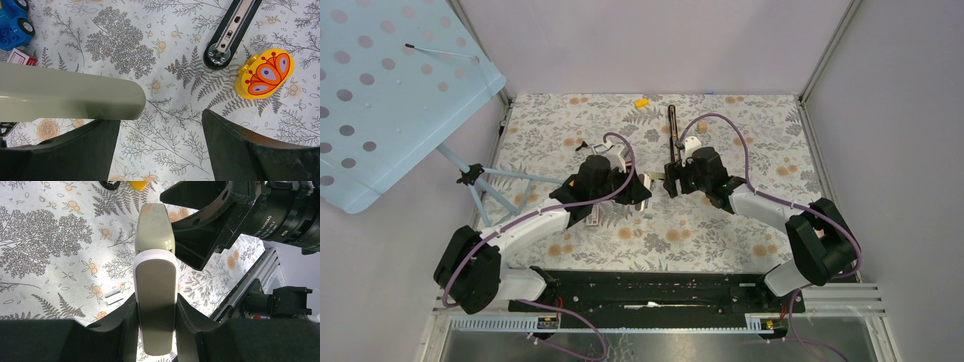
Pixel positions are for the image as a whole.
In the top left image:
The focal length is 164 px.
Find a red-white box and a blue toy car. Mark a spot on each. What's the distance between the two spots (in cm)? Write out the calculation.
Red-white box: pixel (21, 57), depth ≈ 26.1 cm
Blue toy car: pixel (13, 22), depth ≈ 25.1 cm
Offset across the image ≈ 5.2 cm
Depth offset = 26.1 − 25.1 = 1.0 cm
Straight-line distance = √(offset across the image² + depth offset²) = √(5.2² + 1.0²) = 5.3 cm
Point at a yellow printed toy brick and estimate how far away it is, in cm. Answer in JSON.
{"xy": [264, 73], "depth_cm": 18.3}
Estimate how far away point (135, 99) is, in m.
0.113
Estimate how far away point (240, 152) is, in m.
0.077
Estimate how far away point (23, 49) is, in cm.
28.1
